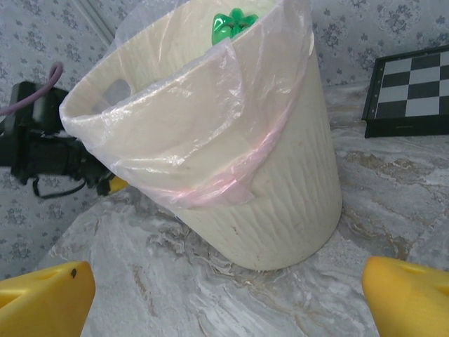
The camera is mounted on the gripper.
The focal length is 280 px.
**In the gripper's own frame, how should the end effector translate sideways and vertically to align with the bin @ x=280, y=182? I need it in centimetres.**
It's 5.1 cm right and 4.9 cm down.

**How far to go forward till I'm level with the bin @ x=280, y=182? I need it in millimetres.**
157 mm in the pointing direction.

